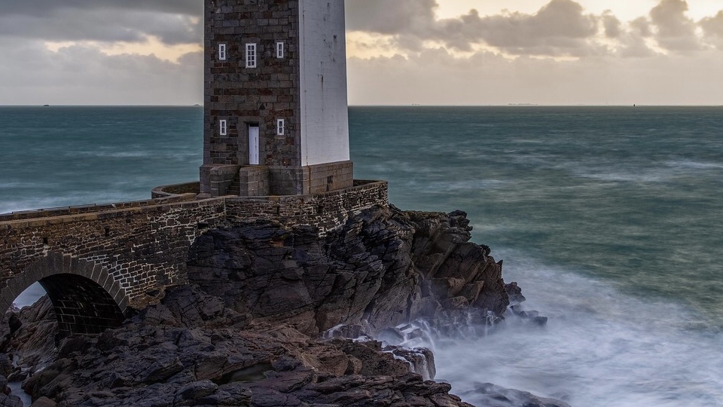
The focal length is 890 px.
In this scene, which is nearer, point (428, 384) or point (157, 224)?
point (428, 384)

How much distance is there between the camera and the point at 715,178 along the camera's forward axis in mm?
73476

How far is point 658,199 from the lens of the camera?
58.9 m

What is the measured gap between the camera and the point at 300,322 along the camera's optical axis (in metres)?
21.7

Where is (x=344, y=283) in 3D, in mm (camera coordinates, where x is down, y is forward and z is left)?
(2018, 22589, 403)

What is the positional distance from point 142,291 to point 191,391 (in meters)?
7.84

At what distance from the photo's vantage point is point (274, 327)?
20.4 meters

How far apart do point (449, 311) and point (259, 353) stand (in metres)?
11.1

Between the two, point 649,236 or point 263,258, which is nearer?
point 263,258

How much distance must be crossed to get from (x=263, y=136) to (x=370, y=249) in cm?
434

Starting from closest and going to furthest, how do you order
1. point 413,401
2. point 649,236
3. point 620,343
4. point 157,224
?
1. point 413,401
2. point 157,224
3. point 620,343
4. point 649,236

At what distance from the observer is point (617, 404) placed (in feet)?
64.5

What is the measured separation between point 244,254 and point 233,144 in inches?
161

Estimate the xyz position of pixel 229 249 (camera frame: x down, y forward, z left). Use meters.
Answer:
(1.15, 22.50, 3.24)

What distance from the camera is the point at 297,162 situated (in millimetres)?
24729

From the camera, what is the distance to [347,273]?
2266 centimetres

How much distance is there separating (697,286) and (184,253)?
65.5 ft

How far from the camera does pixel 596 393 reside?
809 inches

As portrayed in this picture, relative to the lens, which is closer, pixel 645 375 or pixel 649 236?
pixel 645 375

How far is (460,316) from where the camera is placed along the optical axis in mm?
26086

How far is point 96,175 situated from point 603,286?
174 ft

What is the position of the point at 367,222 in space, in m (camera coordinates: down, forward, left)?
(0.54, 24.77, -0.18)

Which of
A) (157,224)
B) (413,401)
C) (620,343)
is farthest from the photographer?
(620,343)
